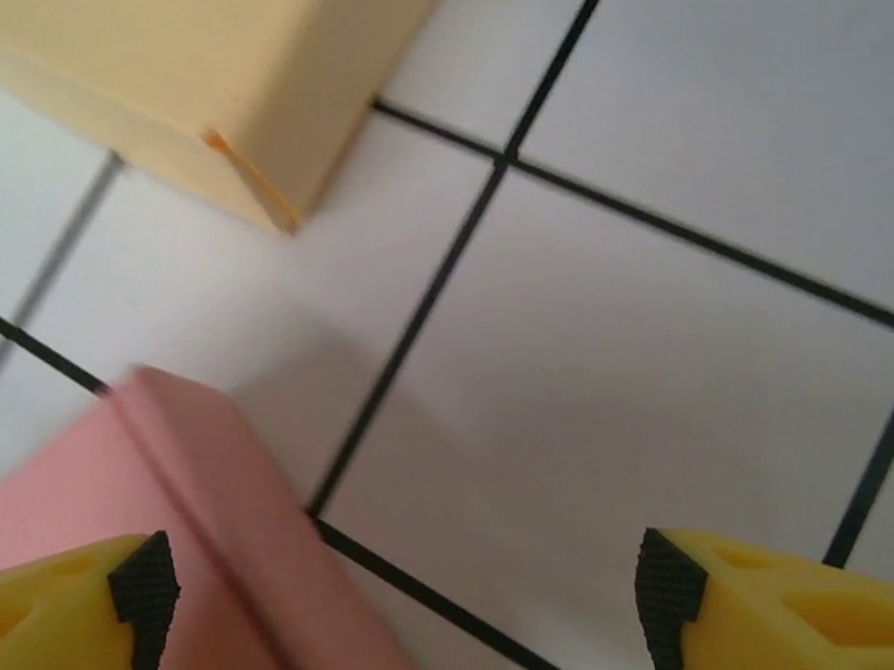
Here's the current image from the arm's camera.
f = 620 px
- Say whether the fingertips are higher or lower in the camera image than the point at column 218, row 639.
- Higher
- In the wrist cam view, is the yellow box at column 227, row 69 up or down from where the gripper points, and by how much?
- Up: 6.5 centimeters
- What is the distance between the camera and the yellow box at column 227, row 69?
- 12.4 centimeters
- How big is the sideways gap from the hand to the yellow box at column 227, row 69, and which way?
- Left: 3.5 centimeters
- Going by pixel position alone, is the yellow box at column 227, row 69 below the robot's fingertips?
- No
